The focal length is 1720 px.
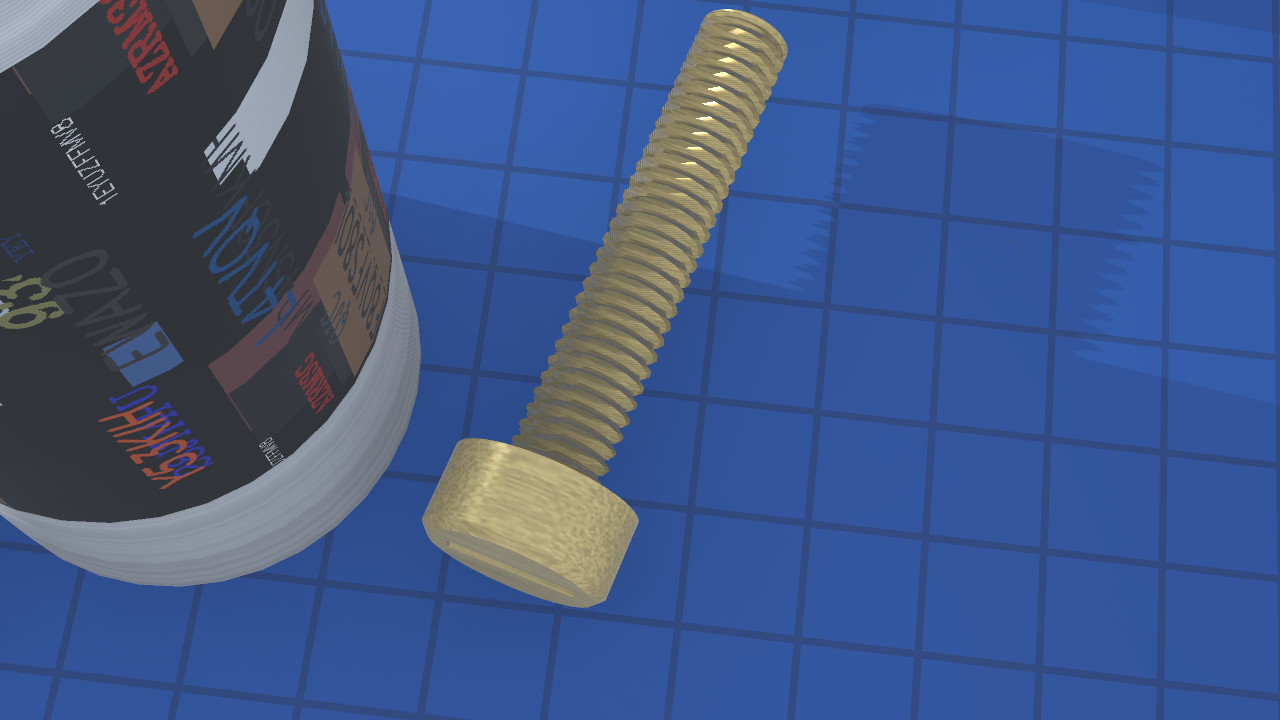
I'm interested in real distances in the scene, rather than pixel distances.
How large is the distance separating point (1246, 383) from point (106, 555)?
0.185 meters

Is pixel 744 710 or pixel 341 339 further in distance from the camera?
pixel 744 710

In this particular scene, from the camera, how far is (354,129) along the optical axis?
0.215 metres

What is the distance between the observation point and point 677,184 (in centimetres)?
27.6

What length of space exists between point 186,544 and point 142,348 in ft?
0.233

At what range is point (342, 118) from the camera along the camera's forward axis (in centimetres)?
20.6

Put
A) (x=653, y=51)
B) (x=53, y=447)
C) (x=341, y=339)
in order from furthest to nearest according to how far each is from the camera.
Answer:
1. (x=653, y=51)
2. (x=341, y=339)
3. (x=53, y=447)

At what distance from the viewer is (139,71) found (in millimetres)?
149

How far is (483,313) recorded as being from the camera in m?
0.290

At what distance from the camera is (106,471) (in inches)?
8.47

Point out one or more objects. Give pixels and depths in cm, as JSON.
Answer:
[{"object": "bolt", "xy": [609, 341], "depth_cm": 26.7}]

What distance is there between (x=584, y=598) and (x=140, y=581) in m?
0.072

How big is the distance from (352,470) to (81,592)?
0.049 m

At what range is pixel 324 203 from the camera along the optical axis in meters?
0.203

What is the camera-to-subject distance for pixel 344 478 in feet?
0.867

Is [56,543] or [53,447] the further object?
[56,543]

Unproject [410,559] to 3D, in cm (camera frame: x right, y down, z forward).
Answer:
(-3.7, 3.2, 27.5)

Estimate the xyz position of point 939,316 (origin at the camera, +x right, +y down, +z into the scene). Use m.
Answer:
(0.051, -0.007, 0.291)
